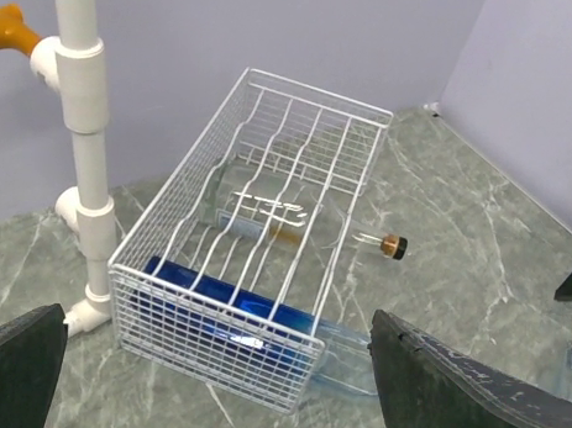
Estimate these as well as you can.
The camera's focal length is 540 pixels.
> The gripper tips — how far from the rack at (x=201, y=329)?
34.8 centimetres
